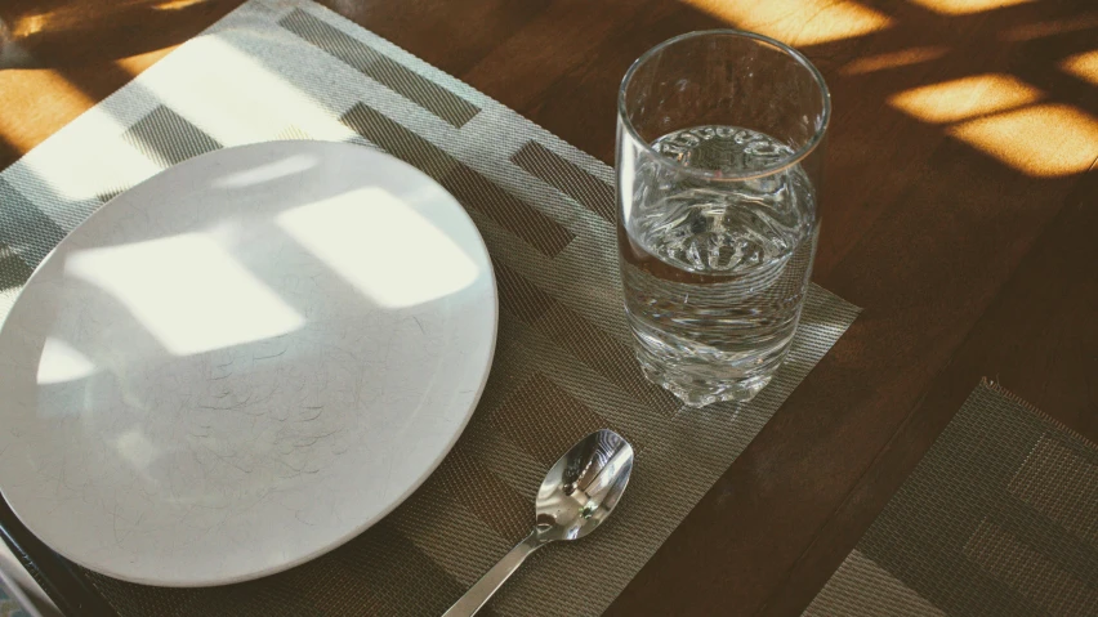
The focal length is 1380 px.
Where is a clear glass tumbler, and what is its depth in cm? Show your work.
Pixel: (718, 208)
Opposite edges: (708, 403), (728, 30)
Size in the image = sqrt((728 - 708)^2 + (403 - 30)^2) = 374 px
Real size: about 14.0 cm
Distance = focal length * real size / size in the image = 1380 * 14.0 / 374 = 51.7 cm
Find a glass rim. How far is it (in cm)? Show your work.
Pixel: (718, 173)
Opposite edges: (617, 98), (829, 116)
Size in the image = sqrt((829 - 617)^2 + (116 - 98)^2) = 213 px
Real size: about 7.0 cm
Distance = focal length * real size / size in the image = 1380 * 7.0 / 213 = 45.4 cm
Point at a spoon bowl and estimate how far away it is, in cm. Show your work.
Pixel: (583, 487)
Opposite edges: (543, 540), (620, 436)
Size in the image = sqrt((620 - 543)^2 + (540 - 436)^2) = 129 px
Real size: about 4.9 cm
Distance = focal length * real size / size in the image = 1380 * 4.9 / 129 = 52.4 cm
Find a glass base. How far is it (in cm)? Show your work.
Pixel: (704, 385)
Opposite edges: (645, 376), (760, 390)
Size in the image = sqrt((760 - 645)^2 + (390 - 376)^2) = 116 px
Real size: about 4.6 cm
Distance = focal length * real size / size in the image = 1380 * 4.6 / 116 = 54.7 cm
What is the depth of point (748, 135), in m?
0.532
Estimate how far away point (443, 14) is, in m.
0.722
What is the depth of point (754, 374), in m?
0.537
